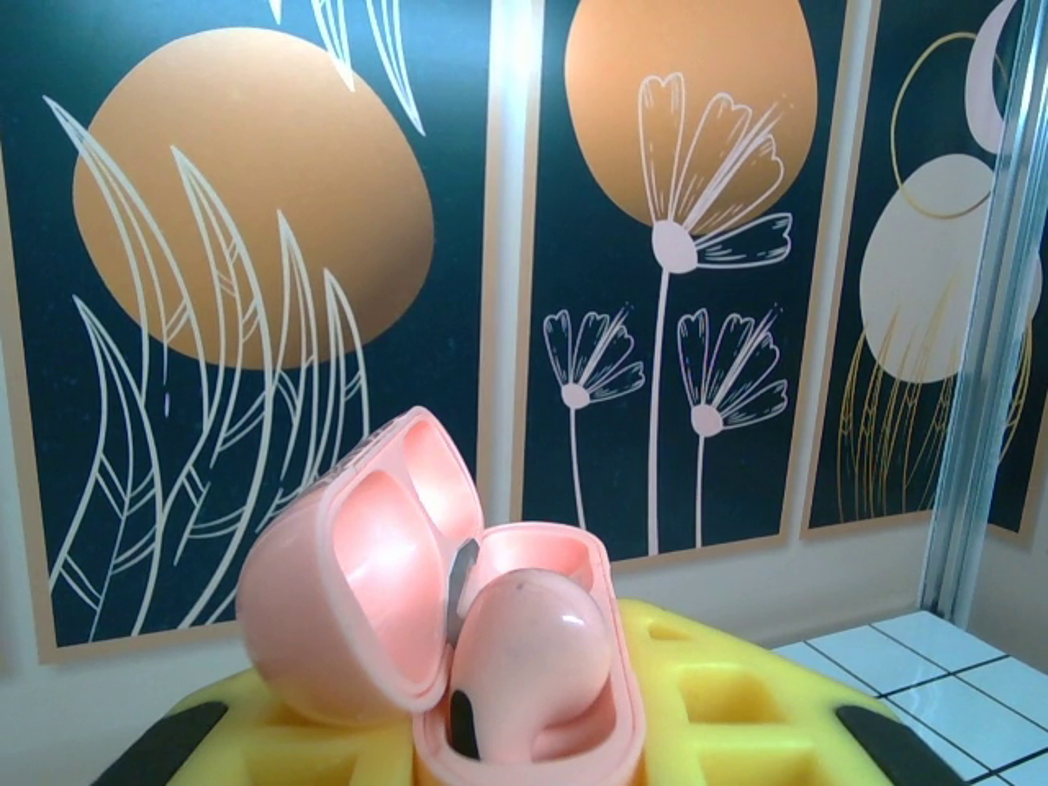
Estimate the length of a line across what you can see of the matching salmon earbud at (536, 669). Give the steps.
Actual size ~ 1.5 cm
Edge pixels: (455, 656), (607, 681)
Size in the image = sqrt((607 - 455)**2 + (681 - 656)**2) = 154 px
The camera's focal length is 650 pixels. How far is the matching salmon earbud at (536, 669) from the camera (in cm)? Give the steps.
Depth = focal length * actual size / size in the image = 650 * 1.5 / 154 = 6.3 cm
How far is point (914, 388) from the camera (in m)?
0.741
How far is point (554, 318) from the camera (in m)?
0.547
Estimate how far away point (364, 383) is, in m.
0.497
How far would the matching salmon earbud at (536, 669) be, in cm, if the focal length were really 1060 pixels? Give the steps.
Depth = focal length * actual size / size in the image = 1060 * 1.5 / 154 = 10.3 cm
